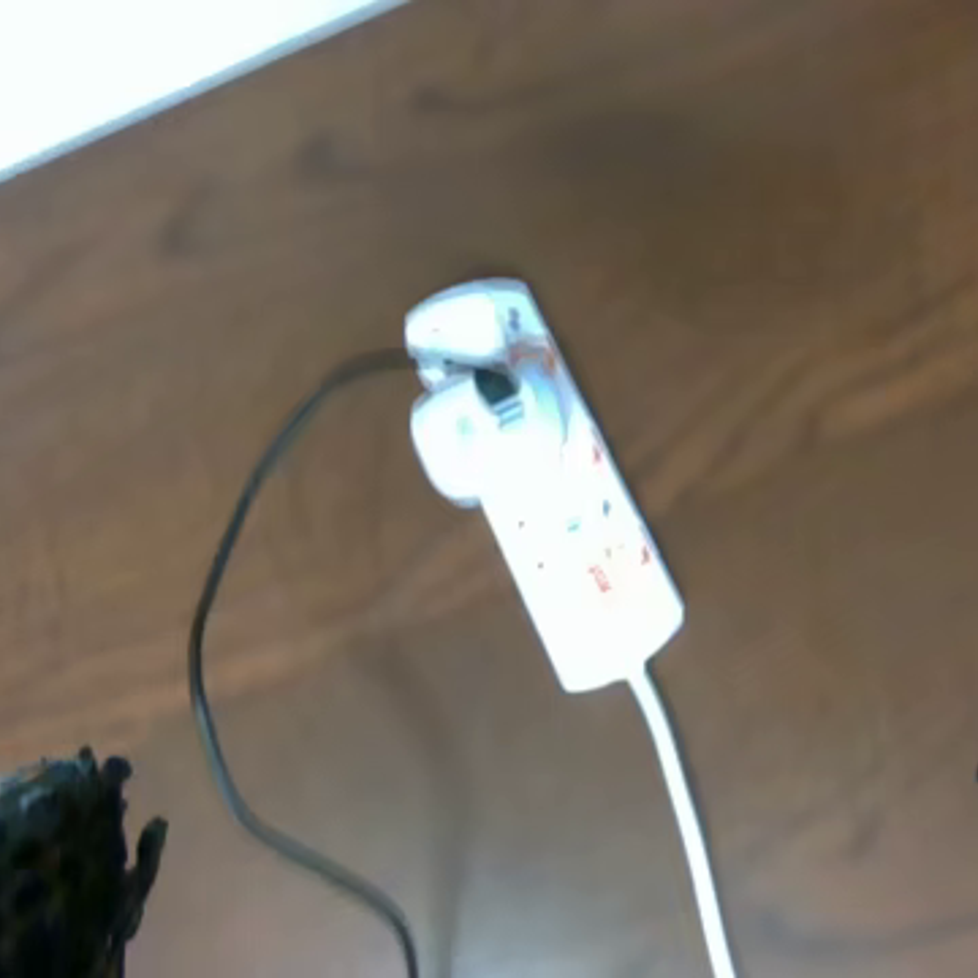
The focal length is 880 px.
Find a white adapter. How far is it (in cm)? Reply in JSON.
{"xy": [503, 430], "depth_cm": 39.8}
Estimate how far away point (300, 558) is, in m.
0.457
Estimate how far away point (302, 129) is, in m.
0.517
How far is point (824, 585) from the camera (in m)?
0.426
